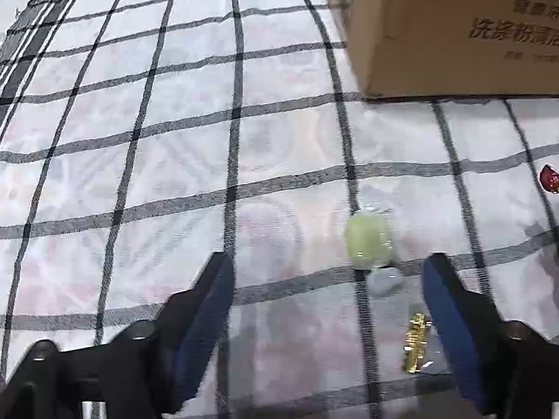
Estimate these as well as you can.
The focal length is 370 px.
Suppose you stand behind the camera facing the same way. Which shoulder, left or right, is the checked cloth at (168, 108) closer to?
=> Left.
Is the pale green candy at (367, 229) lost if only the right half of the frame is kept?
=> No.
